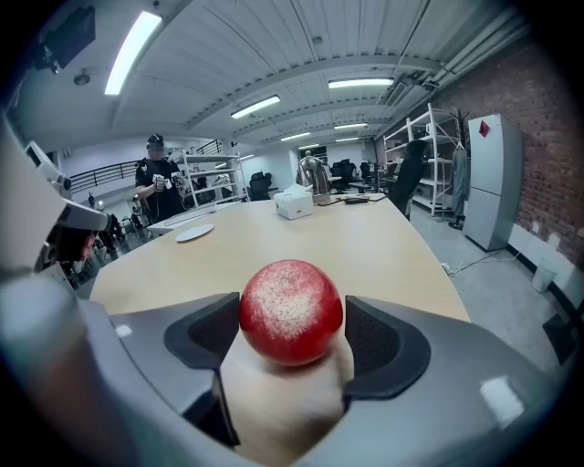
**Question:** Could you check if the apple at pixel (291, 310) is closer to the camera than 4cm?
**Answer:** no

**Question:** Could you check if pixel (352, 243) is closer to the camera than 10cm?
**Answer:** no

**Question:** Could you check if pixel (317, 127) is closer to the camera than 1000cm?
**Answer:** yes

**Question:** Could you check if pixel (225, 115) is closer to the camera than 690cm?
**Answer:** yes

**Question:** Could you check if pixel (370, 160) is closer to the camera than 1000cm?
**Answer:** yes

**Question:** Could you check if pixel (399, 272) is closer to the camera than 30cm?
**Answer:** yes

